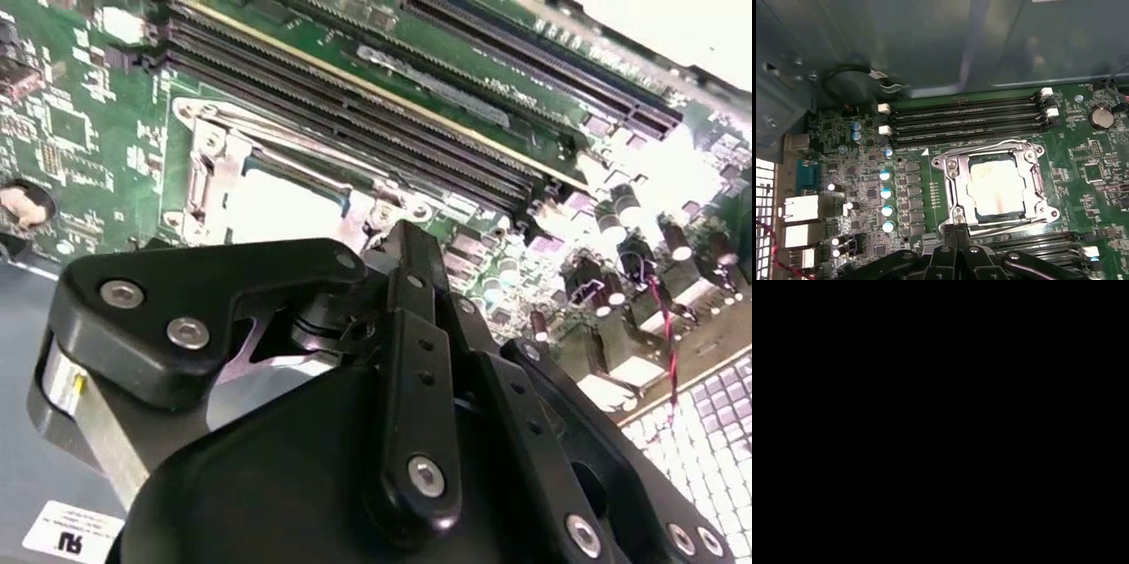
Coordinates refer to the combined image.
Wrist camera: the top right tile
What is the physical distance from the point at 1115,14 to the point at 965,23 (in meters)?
0.096

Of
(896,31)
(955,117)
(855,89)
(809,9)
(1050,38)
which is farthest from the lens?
(955,117)

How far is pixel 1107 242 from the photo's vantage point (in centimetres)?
19.2

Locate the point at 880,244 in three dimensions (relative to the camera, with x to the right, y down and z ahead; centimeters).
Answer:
(-5.0, 8.2, 18.7)

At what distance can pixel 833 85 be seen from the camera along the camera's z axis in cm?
17.9

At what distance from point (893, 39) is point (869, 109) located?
8.7 centimetres

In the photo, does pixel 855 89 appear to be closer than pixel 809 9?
No

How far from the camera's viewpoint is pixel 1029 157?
20.3 centimetres

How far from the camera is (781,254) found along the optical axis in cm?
15.9

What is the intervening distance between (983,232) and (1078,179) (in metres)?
0.099

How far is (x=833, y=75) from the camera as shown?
0.164m

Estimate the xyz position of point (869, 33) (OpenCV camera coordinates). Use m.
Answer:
(-0.044, -0.066, 0.138)

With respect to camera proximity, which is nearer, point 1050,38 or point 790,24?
point 790,24

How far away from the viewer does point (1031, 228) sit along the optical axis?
0.192m

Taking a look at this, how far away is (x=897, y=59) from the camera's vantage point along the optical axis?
0.166 meters

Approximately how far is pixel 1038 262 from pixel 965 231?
0.157 feet

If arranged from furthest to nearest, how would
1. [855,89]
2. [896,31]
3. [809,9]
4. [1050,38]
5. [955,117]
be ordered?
[955,117], [855,89], [1050,38], [896,31], [809,9]

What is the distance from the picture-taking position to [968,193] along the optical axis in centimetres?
19.4

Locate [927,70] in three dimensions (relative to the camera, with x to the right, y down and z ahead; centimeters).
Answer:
(-1.1, -5.8, 18.5)

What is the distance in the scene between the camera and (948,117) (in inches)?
8.44

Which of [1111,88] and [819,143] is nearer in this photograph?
[819,143]

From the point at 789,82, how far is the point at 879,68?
60 mm

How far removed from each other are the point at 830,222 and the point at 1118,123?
279 millimetres
